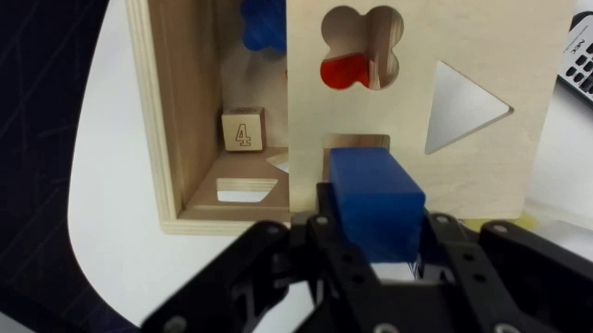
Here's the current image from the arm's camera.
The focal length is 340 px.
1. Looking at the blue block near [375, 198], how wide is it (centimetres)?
3.2 centimetres.
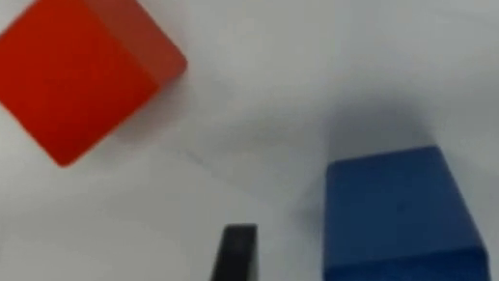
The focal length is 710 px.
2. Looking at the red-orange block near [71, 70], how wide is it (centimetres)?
3.9 centimetres.
